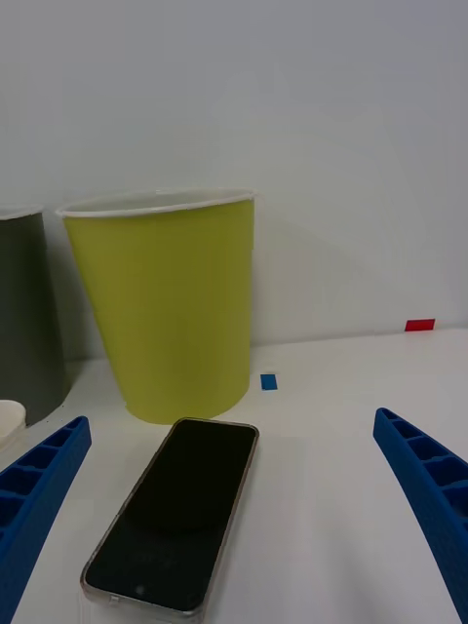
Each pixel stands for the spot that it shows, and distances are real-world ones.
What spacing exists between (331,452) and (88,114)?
0.460 metres

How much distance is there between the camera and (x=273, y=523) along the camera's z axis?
0.293 meters

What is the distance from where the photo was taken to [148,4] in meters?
0.413

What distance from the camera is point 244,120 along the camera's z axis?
18.00 inches

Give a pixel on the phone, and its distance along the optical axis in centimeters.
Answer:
(175, 512), 26.2 centimeters

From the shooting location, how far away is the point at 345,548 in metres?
0.269

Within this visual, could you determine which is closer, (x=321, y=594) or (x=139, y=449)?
(x=321, y=594)

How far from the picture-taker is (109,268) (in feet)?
1.118

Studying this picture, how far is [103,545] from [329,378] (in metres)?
0.319

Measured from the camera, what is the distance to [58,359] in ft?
1.543

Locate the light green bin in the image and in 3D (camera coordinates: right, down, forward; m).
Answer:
(165, 302), at (-0.062, -0.009, 0.353)

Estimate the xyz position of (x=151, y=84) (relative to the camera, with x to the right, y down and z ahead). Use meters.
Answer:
(-0.094, -0.265, 0.439)

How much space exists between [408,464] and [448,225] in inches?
19.84

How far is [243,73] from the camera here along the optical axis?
0.439 meters

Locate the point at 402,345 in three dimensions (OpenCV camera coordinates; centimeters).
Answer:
(24.3, 4.7, 54.5)

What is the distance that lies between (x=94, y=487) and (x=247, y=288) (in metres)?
0.238

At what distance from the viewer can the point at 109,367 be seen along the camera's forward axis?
55.2 cm

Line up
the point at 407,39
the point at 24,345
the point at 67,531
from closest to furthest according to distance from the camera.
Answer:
the point at 67,531 → the point at 24,345 → the point at 407,39

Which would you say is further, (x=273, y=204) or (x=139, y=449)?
(x=273, y=204)
